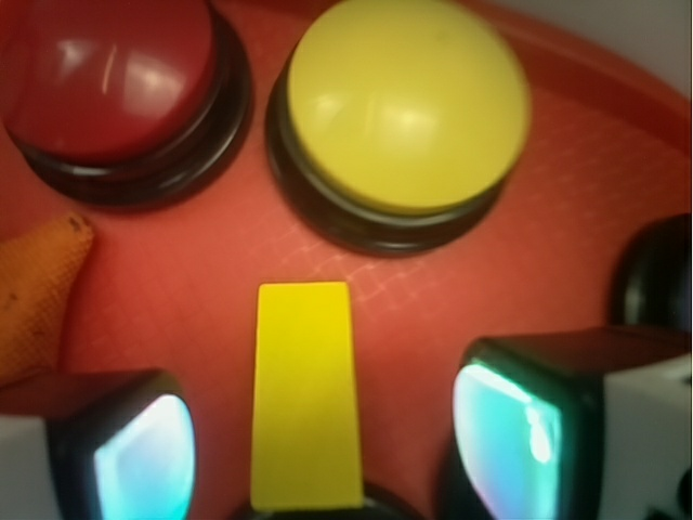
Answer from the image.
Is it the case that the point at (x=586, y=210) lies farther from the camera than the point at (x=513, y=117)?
yep
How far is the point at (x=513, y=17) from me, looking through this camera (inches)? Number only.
5.1
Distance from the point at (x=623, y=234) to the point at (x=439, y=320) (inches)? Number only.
3.3
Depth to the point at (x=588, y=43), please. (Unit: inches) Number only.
5.2
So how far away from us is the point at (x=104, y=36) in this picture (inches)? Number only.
3.7
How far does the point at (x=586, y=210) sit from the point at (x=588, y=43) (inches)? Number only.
2.7
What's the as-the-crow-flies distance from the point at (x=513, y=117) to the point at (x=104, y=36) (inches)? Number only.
4.7
